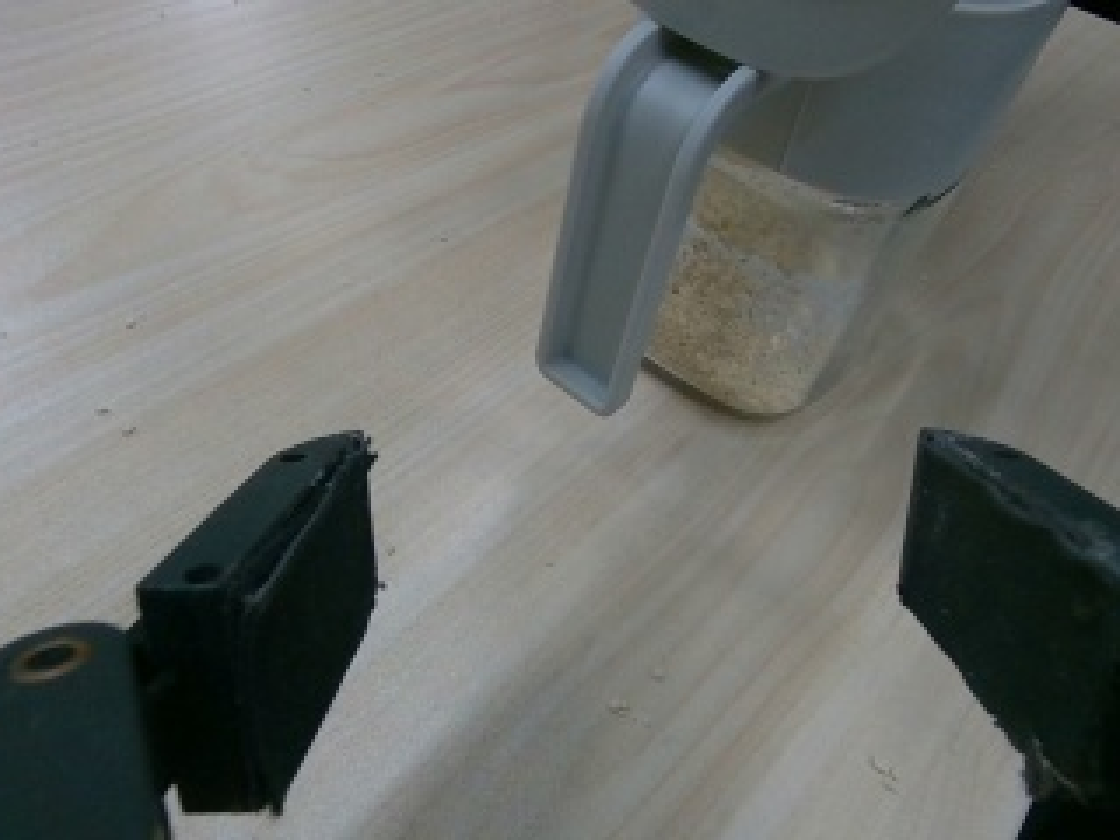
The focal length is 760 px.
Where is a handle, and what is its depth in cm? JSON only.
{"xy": [670, 92], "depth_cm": 12.4}
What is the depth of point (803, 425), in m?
0.200
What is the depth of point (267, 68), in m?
0.278
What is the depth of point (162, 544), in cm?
15.6
